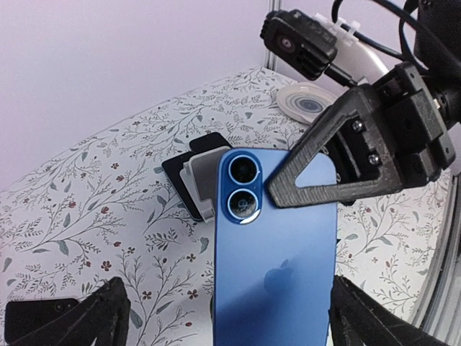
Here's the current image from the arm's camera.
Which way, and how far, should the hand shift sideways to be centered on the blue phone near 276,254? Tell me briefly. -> Probably 25 mm to the right.
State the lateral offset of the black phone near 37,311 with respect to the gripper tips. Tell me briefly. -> 276 mm to the left, approximately.
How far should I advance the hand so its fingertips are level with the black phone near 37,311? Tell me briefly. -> Roughly 64 mm ahead of the tips.
